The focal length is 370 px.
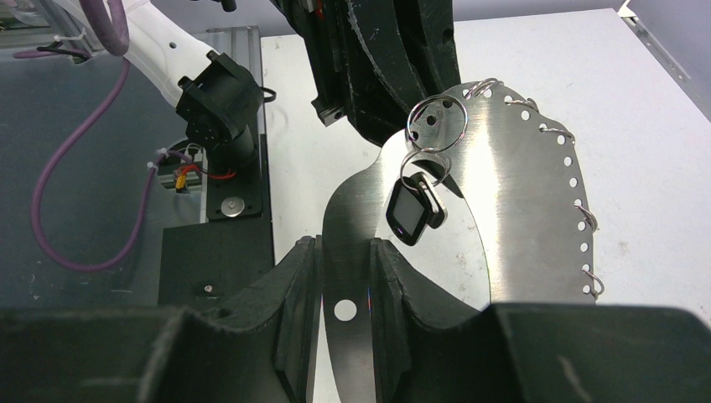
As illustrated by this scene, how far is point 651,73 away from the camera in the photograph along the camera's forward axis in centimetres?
63.6

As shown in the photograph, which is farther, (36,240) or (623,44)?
(623,44)

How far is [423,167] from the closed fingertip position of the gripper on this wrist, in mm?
45

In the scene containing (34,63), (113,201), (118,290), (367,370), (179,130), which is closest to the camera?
(367,370)

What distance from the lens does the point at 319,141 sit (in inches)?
21.07

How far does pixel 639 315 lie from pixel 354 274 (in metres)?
0.12

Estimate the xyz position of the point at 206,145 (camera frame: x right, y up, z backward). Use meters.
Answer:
(-0.172, 0.065, -0.428)

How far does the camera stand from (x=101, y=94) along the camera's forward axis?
57.0cm

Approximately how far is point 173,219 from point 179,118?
173 millimetres

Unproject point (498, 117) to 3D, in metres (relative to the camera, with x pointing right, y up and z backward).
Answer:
(0.060, 0.034, -0.149)

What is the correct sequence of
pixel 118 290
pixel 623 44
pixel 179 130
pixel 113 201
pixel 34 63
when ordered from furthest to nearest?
1. pixel 623 44
2. pixel 34 63
3. pixel 179 130
4. pixel 113 201
5. pixel 118 290

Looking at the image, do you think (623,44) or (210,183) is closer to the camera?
(210,183)

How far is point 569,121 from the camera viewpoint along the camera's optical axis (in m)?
0.57

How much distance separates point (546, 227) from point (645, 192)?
1.593ft

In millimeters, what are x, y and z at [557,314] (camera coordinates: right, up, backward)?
(19, -10, -33)

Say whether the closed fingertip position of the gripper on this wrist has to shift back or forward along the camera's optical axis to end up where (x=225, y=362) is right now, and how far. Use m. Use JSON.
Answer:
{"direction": "back", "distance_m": 0.103}

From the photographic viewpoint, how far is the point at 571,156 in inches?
6.03

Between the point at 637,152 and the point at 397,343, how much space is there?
638 mm

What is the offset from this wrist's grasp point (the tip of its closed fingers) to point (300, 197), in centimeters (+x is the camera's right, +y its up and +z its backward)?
(-6.7, 2.3, -33.7)

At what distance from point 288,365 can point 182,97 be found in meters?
0.38

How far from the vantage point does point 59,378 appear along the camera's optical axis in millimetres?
30

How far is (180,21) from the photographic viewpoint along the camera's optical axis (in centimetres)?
64.5

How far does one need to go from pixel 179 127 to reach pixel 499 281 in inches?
20.59

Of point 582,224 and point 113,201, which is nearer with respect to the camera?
point 582,224

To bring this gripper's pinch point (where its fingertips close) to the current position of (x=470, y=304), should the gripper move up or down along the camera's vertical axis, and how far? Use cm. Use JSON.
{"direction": "down", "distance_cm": 10.2}

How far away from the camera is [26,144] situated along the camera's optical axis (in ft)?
1.69

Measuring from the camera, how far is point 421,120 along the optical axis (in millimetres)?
145
